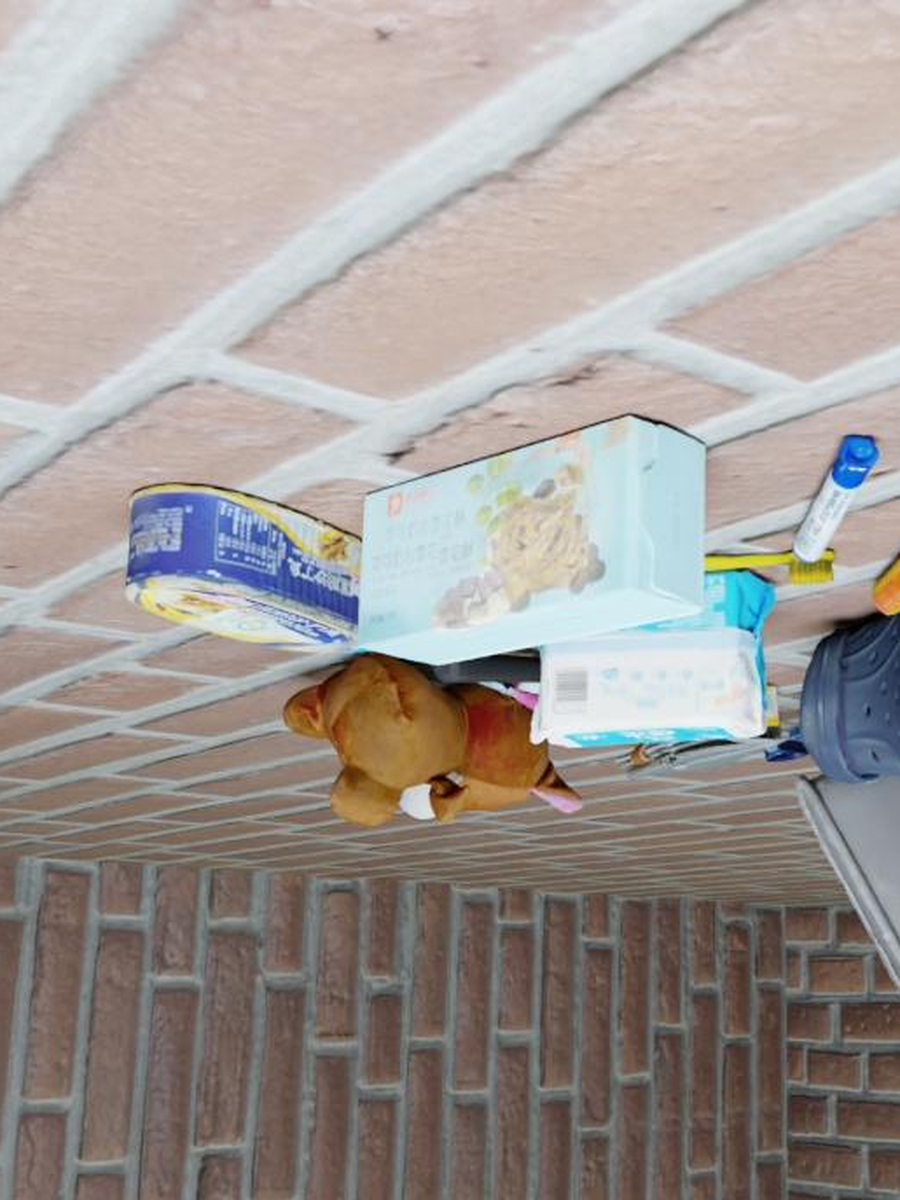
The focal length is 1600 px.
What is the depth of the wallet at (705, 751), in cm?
134.5
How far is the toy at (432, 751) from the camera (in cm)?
112.8
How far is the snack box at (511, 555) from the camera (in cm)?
70.0
